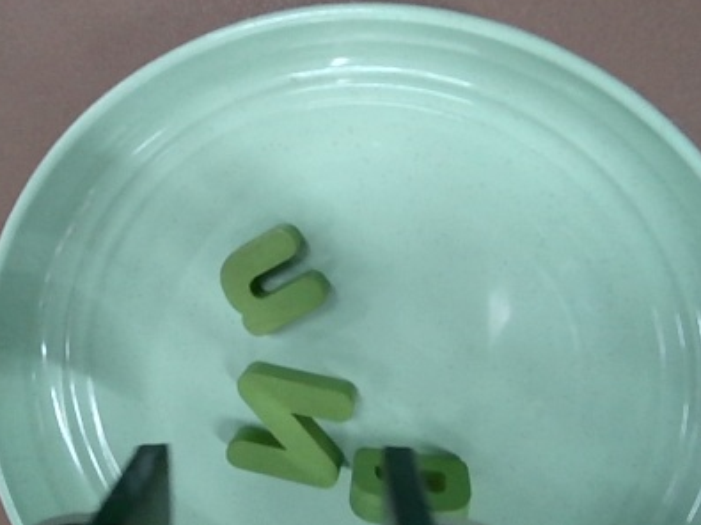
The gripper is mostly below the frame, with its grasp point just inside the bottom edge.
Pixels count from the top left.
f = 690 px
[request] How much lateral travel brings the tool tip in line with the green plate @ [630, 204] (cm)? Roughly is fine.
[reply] It comes to 8 cm to the right.
